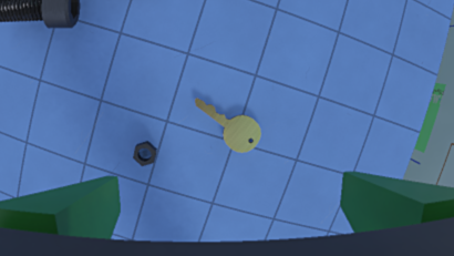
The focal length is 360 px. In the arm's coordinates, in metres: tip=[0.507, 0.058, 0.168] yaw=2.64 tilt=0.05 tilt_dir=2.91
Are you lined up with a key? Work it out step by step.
Key: at (234, 128)
Where the gripper would land: (213, 125)
Offset right in the image ≈ 0.016 m
Offset up in the image ≈ -0.002 m
Image right, in the arm's axes = (cos(yaw), sin(yaw)) = (cos(2.64), sin(2.64)) = (-0.877, 0.481)
Image up, in the arm's axes = (-sin(yaw), cos(yaw)) = (-0.481, -0.877)
Move = offset right × image right + offset up × image up = 0.016 × (-0.877, 0.481) + (-0.002) × (-0.481, -0.877) = (-0.013, 0.009) m
Goal = tip + move = (0.507, 0.058) + (-0.013, 0.009) = (0.494, 0.067) m
Distance to move = √((-0.013)² + 0.009²) = 0.016 m
Lined up (within 0.02 m)? 0.016 < 0.02, so yes
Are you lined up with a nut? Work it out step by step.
Nut: at (140, 157)
Where the gripper would land: (213, 125)
Offset right in the image ≈ -0.055 m
Offset up in the image ≈ -0.023 m
Image right, in the arm's axes = (cos(yaw), sin(yaw)) = (cos(2.64), sin(2.64)) = (-0.877, 0.481)
Image up, in the arm's axes = (-sin(yaw), cos(yaw)) = (-0.481, -0.877)
Move = offset right × image right + offset up × image up = -0.055 × (-0.877, 0.481) + (-0.023) × (-0.481, -0.877) = (0.059, -0.006) m
Goal = tip + move = (0.507, 0.058) + (0.059, -0.006) = (0.566, 0.052) m
Distance to move = √(0.059² + (-0.006)²) = 0.059 m
Lined up (within 0.02 m)? 0.059 ≥ 0.02, so no
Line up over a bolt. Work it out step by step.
Bolt: at (41, 8)
Where the gripper would land: (213, 125)
Offset right in the image ≈ -0.122 m
Offset up in the image ≈ 0.089 m
Image right, in the arm's axes = (cos(yaw), sin(yaw)) = (cos(2.64), sin(2.64)) = (-0.877, 0.481)
Image up, in the arm's axes = (-sin(yaw), cos(yaw)) = (-0.481, -0.877)
Move = offset right × image right + offset up × image up = -0.122 × (-0.877, 0.481) + 0.089 × (-0.481, -0.877) = (0.064, -0.137) m
Goal = tip + move = (0.507, 0.058) + (0.064, -0.137) = (0.571, -0.079) m
Distance to move = √(0.064² + (-0.137)²) = 0.151 m
Lined up to begin with (within 0.02 m)? 0.151 ≥ 0.02, so no
